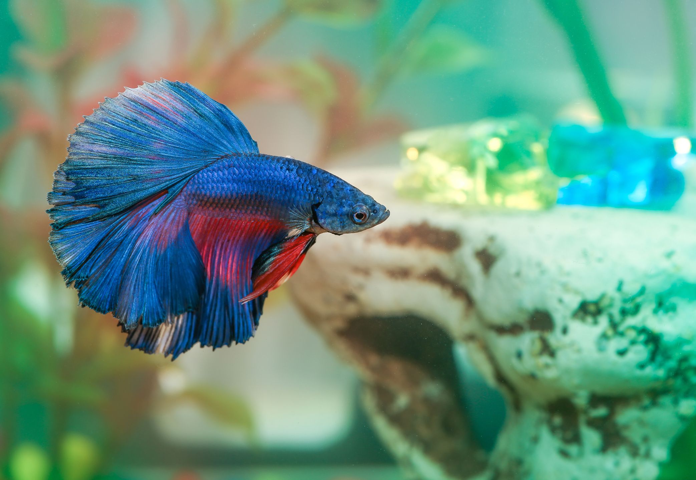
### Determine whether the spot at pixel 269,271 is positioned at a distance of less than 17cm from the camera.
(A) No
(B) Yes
B

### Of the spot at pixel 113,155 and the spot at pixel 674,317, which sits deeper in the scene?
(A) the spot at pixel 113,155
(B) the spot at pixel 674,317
B

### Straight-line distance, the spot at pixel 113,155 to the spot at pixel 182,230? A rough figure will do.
2cm.

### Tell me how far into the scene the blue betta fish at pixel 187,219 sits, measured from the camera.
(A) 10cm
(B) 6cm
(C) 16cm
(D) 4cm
A

